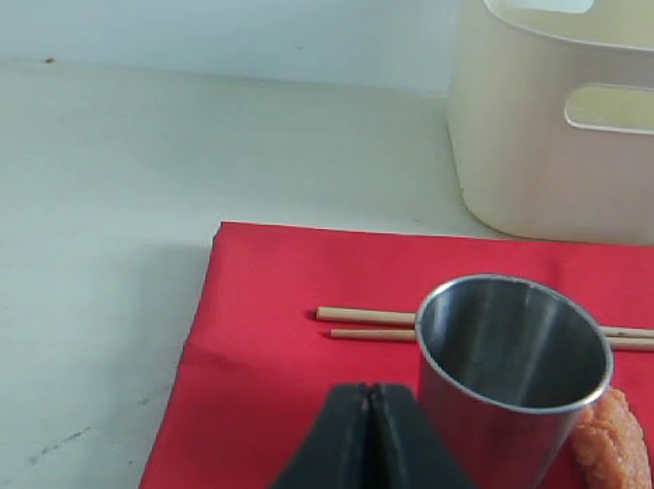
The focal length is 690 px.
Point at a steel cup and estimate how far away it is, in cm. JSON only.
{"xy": [512, 366], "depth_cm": 31.8}
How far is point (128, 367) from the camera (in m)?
0.351
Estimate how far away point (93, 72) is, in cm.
63.8
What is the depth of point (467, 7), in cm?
50.1
